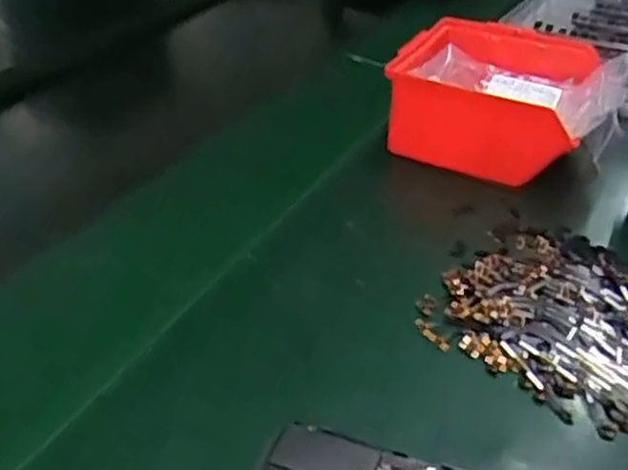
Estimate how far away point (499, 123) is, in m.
0.487
